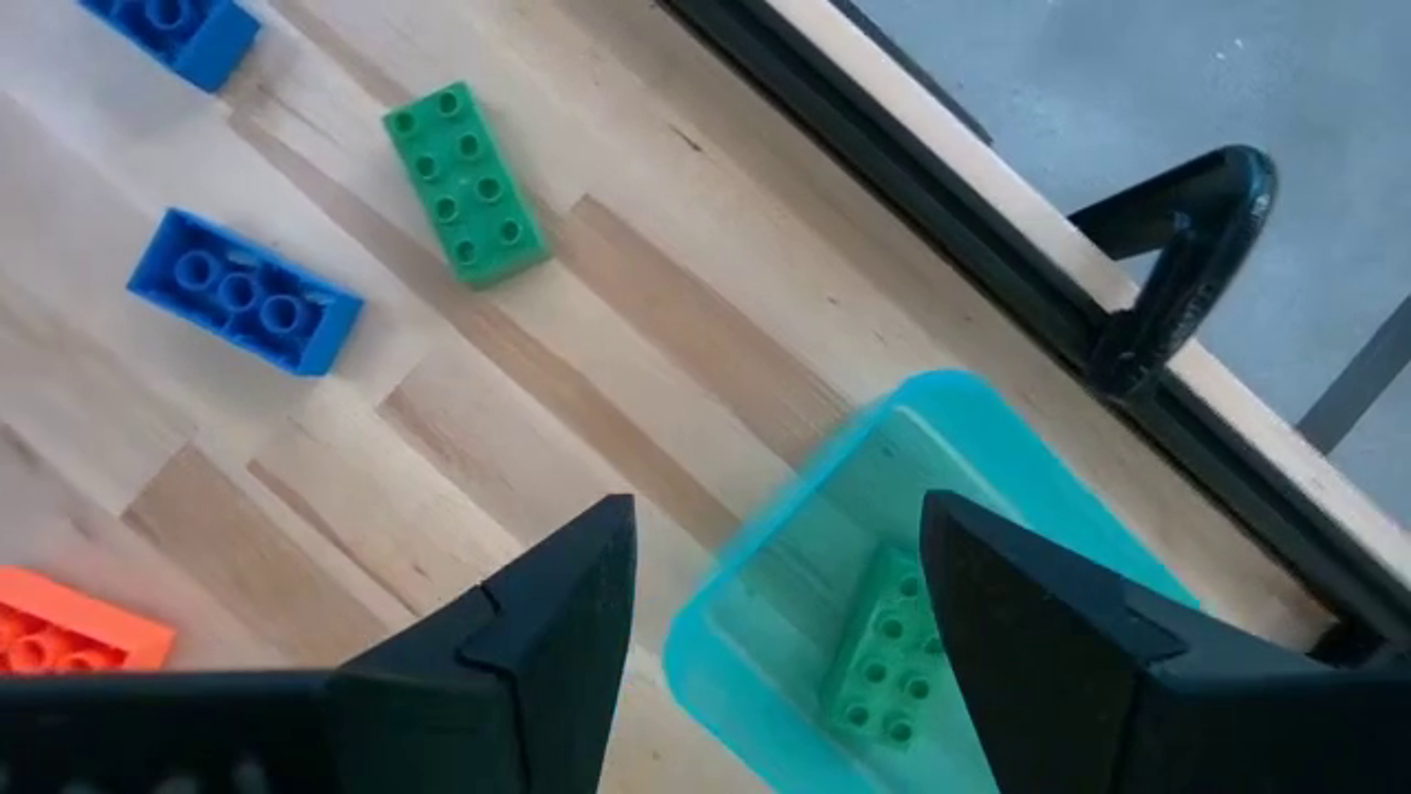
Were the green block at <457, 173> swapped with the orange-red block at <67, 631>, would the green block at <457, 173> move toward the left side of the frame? Yes.
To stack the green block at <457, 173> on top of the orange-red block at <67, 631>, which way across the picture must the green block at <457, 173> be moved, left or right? Left.
